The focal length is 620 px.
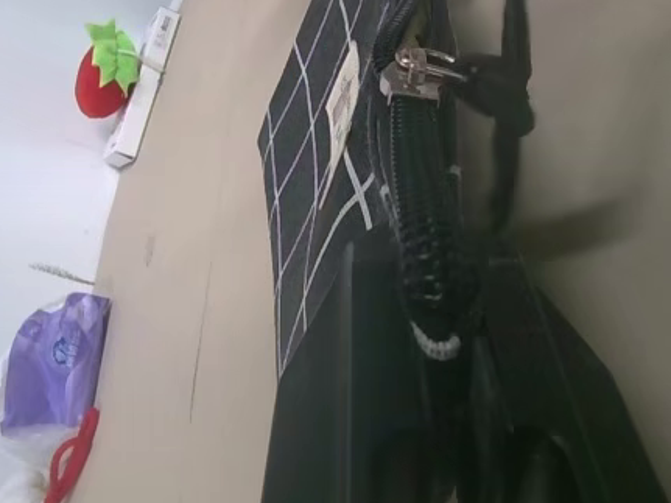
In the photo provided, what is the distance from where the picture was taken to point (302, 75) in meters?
0.226

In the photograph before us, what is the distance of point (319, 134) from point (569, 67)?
8.2 cm

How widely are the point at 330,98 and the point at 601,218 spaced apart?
0.315 feet

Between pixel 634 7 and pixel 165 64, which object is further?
pixel 165 64

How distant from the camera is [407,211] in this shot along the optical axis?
7.6 centimetres

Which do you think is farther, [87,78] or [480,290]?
[87,78]

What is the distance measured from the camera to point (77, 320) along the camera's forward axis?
526 millimetres

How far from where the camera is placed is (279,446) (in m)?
0.063

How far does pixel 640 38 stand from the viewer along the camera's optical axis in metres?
0.108

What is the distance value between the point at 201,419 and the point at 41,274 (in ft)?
1.559

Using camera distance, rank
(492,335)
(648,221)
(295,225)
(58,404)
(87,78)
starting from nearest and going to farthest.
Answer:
(492,335) → (648,221) → (295,225) → (58,404) → (87,78)

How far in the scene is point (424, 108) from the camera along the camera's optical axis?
0.093 meters

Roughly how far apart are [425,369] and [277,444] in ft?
0.056

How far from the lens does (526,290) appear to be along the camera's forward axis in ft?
0.234

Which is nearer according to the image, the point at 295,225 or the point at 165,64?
the point at 295,225

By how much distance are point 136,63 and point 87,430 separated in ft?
1.350

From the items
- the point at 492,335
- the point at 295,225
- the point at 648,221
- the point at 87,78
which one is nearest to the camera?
the point at 492,335

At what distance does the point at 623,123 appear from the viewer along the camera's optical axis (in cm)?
10.6

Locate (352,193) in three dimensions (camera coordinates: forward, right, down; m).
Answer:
(0.126, 0.004, -0.012)

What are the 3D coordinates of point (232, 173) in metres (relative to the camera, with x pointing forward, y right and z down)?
(0.340, -0.056, -0.043)

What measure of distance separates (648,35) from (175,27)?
0.681 metres

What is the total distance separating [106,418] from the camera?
449mm

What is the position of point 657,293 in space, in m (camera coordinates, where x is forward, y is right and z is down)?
(0.092, 0.049, 0.006)
